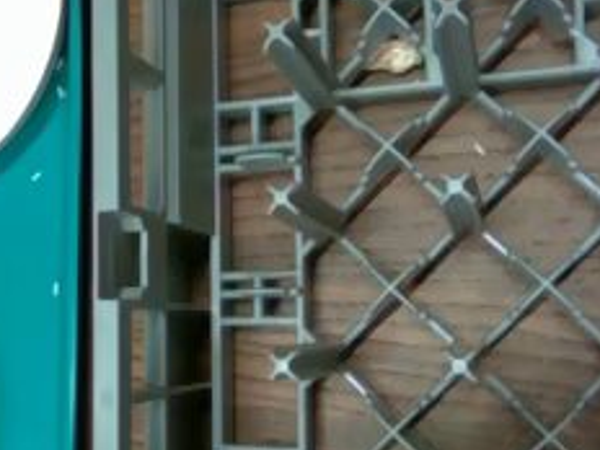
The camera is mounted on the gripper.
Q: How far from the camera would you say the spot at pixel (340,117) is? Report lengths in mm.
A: 354 mm
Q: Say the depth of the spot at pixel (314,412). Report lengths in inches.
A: 13.5 in
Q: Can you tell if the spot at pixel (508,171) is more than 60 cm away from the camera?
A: nope
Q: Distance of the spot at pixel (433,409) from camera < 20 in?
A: yep
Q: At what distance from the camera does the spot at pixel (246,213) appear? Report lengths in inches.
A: 14.1 in
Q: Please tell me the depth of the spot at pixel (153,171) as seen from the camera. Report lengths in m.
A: 0.306 m
